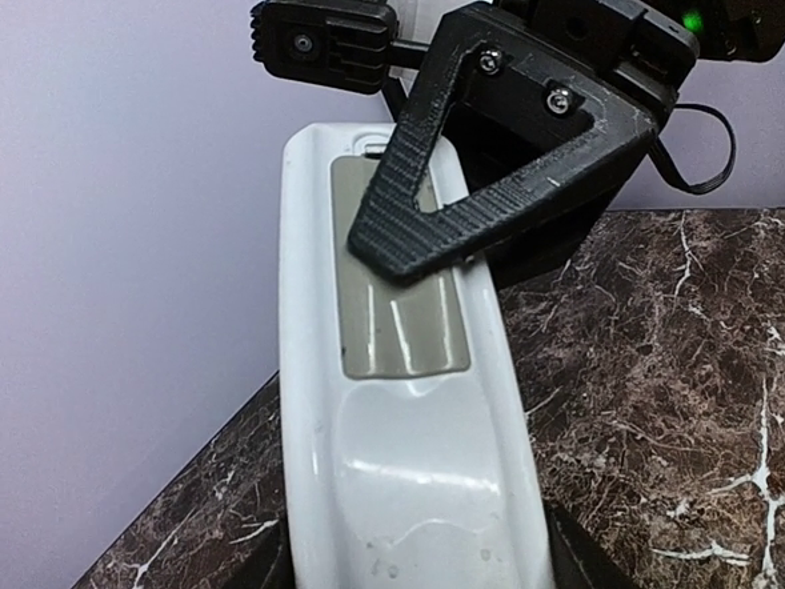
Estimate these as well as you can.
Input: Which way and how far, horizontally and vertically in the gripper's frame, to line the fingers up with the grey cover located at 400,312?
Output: 0.2 inches left, then 1.8 inches up
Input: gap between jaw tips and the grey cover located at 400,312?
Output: 1.9 inches
